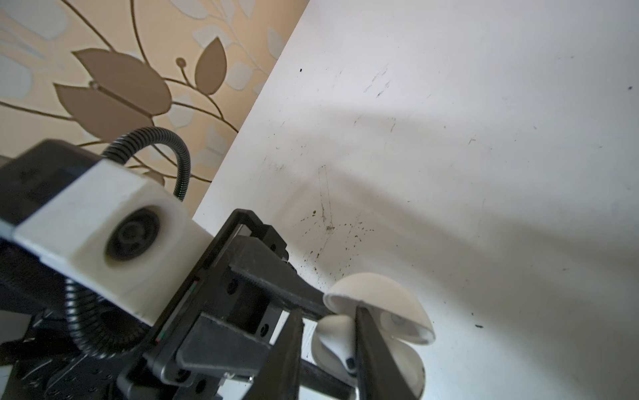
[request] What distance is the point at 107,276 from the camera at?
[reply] Looks like 70mm.
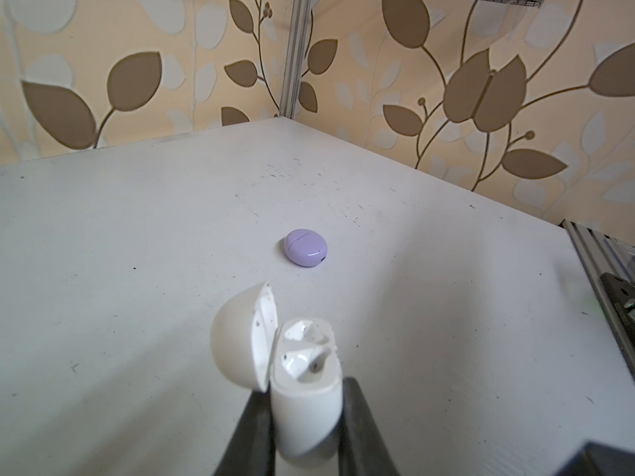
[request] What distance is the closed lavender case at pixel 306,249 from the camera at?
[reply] Looks like 307mm.
